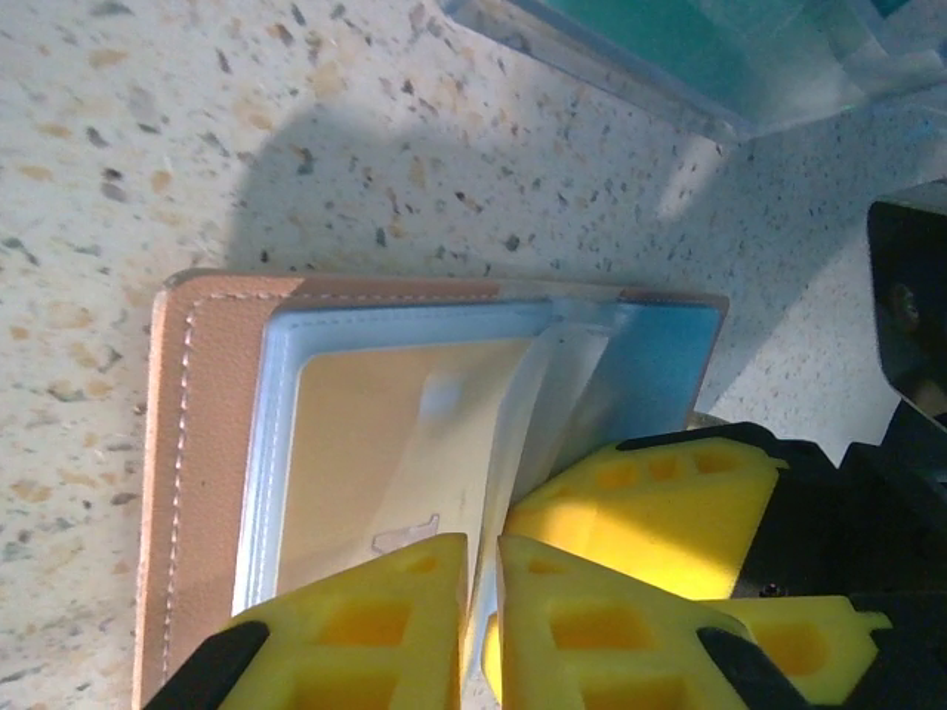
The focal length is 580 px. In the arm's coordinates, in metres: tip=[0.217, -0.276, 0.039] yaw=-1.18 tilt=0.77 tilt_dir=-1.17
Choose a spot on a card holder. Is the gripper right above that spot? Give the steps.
Card holder: at (200, 444)
Going straight down, the gripper lands at: (399, 499)
Gap right in the image ≈ -0.030 m
Gap up in the image ≈ 0.025 m
Image right, in the arm's axes = (cos(yaw), sin(yaw)) = (cos(-1.18), sin(-1.18)) = (0.381, -0.925)
Image up, in the arm's axes = (-sin(yaw), cos(yaw)) = (0.925, 0.381)
Move = gap right × image right + gap up × image up = -0.030 × (0.381, -0.925) + 0.025 × (0.925, 0.381) = (0.012, 0.037) m
Goal = tip + move = (0.217, -0.276) + (0.012, 0.037) = (0.229, -0.239) m
Distance to move = √(0.012² + 0.037²) = 0.039 m
Lined up (within 0.02 m)? 0.039 ≥ 0.02, so no
